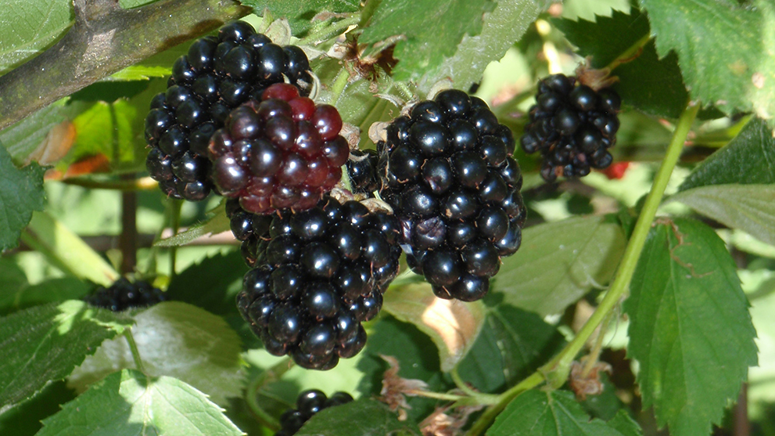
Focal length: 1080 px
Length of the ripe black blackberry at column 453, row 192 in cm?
2.2 centimetres
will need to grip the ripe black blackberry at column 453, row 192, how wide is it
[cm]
1.4 centimetres
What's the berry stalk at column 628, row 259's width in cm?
0.2 centimetres
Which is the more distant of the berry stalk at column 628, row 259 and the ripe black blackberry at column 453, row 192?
the berry stalk
